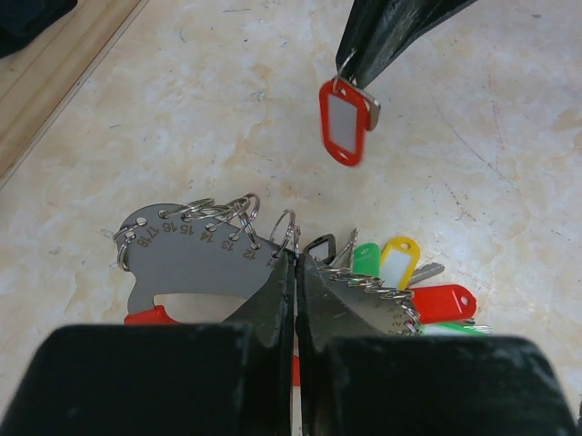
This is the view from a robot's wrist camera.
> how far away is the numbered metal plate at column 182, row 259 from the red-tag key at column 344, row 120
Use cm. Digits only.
9.1
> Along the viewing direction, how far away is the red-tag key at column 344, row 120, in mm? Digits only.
138
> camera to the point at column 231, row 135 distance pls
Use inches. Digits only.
10.7
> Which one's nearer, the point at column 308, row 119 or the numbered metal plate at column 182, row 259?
numbered metal plate at column 182, row 259
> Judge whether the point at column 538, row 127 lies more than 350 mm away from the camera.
no
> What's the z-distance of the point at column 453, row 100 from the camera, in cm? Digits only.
27.2
